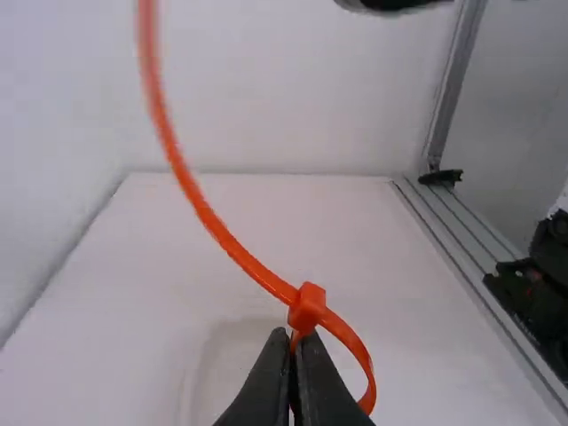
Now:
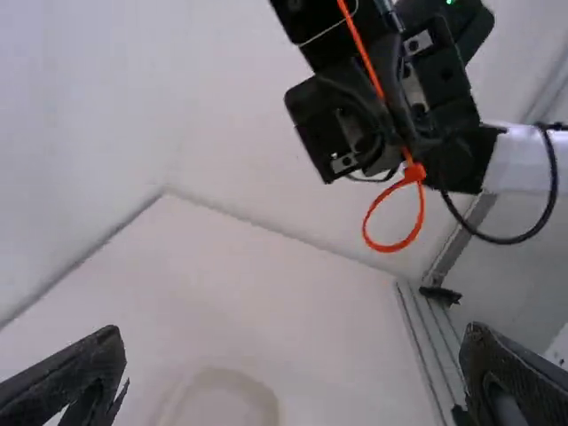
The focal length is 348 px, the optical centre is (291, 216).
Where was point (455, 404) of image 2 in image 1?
[485, 273]
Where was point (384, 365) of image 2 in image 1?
[404, 262]
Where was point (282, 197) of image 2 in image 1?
[249, 135]
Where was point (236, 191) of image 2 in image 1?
[200, 146]
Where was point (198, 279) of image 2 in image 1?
[188, 244]
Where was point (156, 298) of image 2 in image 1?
[150, 276]
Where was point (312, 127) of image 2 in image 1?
moved
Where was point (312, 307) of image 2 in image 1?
[315, 232]
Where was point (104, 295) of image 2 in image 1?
[94, 291]
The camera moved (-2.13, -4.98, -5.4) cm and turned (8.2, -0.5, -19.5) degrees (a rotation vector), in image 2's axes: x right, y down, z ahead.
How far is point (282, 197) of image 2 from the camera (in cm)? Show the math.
In image 1: (249, 135)
Lens distortion: small
Without the rotation = (249, 135) rotated by (-8.2, 0.5, 19.5) degrees = (273, 177)
Parallax in y = 177 - 197 = -20 px
Pixels from centre = 177 - 216 = -39 px
Depth = (focal length * move down - pixels from centre * move ahead) / parallax = (348 * (-4.98) - (-39) * (-5.4)) / (-20) = (-1733.04 - 210.6) / (-20) = -1943.64 / (-20) = 97.2 cm
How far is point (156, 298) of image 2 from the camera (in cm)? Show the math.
In image 1: (150, 276)
Lens distortion: small
Without the rotation = (150, 276) rotated by (-8.2, 0.5, 19.5) degrees = (129, 276)
Parallax in x = 129 - 156 = -27 px
Pixels from centre = 129 - 291 = -162 px
Depth = (focal length * move right - pixels from centre * move ahead) / parallax = (348 * (-2.13) - (-162) * (-5.4)) / (-27) = (-741.24 - 874.8) / (-27) = -1616.04 / (-27) = 59.9 cm
